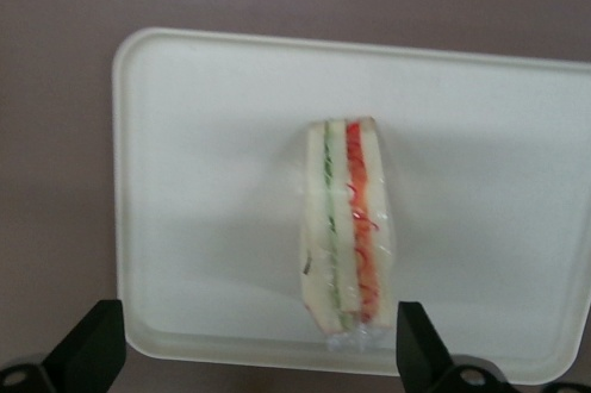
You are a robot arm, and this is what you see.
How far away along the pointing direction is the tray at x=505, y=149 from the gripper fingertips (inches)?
7.5 in.

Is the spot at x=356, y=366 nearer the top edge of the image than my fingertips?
No.

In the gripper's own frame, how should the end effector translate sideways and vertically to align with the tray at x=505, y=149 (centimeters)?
Right: 16.9 cm and up: 2.8 cm.

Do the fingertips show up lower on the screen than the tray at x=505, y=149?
Yes.

